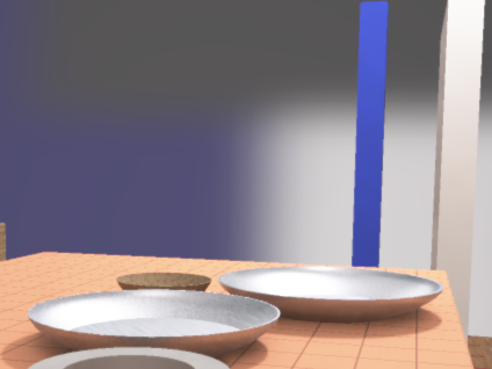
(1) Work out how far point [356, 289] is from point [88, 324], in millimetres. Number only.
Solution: 320
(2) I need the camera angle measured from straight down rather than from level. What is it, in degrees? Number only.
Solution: 89
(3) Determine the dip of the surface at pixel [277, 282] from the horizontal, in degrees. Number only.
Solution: 32
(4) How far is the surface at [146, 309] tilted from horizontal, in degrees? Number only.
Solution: 34
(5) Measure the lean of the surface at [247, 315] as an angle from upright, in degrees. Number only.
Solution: 51
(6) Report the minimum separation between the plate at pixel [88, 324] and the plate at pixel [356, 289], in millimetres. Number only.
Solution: 15
